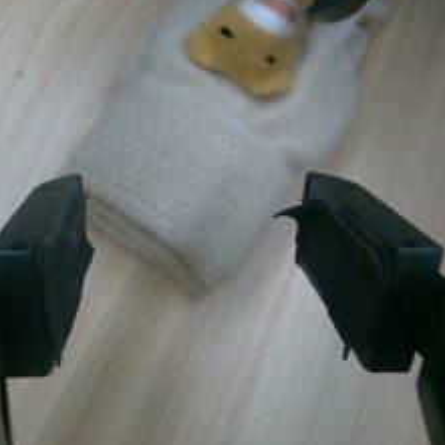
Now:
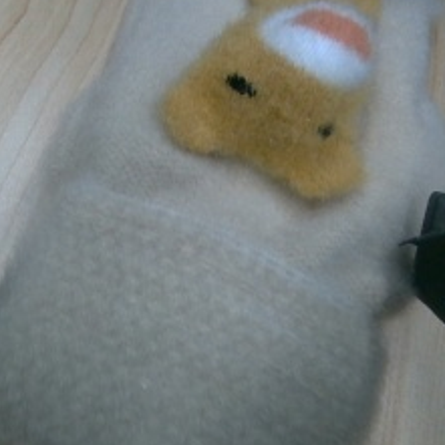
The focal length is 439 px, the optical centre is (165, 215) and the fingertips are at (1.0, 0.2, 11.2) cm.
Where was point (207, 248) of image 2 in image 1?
[202, 111]
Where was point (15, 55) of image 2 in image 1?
[98, 11]
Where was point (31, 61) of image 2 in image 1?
[108, 16]
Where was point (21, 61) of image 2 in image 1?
[101, 15]
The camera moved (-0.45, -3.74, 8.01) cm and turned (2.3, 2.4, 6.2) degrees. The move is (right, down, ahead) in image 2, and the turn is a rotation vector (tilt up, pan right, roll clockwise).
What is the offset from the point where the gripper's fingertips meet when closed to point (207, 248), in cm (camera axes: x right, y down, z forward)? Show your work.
Same point in image 1: (202, 111)
Lens distortion: small
Corrected for the turn = (202, 111) rotated by (-2.3, -2.4, -6.2) degrees = (173, 127)
Parallax in y = 127 - 248 = -121 px
Pixels from centre = 127 - 215 = -88 px
Depth = (focal length * move down - pixels from centre * move ahead) / parallax = (439 * (-3.74) - (-88) * 8.01) / (-121) = (-1641.86 - (-704.88)) / (-121) = -936.98 / (-121) = 7.7 cm
Right of the camera = (x - centre x) * depth / focal length = (207 - 165) * 7.7 / 439 = 0.7 cm
Down from the camera = (y - centre y) * depth / focal length = (248 - 215) * 7.7 / 439 = 0.6 cm
Offset = (right, down, depth) - fingertips = (0.7, 0.6, 7.7) - (1.0, 0.2, 11.2) = (-0.3, 0.4, -3.5) cm
Would the fingertips close on that exact spot? maybe
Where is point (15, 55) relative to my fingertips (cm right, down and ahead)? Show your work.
Same point in image 1: (98, 11)
Lens distortion: small
Corrected for the turn = (98, 11) rotated by (-2.3, -2.4, -6.2) degrees = (60, 40)
Parallax in x = 60 - 15 = 45 px
Pixels from centre = 60 - 165 = -105 px
Depth = (focal length * move right - pixels from centre * move ahead) / parallax = (439 * (-0.45) - (-105) * 8.01) / 45 = (-197.55 - (-841.05)) / 45 = 643.5 / 45 = 14.3 cm
Right of the camera = (x - centre x) * depth / focal length = (15 - 165) * 14.3 / 439 = -4.9 cm
Down from the camera = (y - centre y) * depth / focal length = (55 - 215) * 14.3 / 439 = -5.2 cm
Offset = (right, down, depth) - fingertips = (-4.9, -5.2, 14.3) - (1.0, 0.2, 11.2) = (-5.9, -5.4, 3.1) cm
Would the fingertips close on that exact spot? no
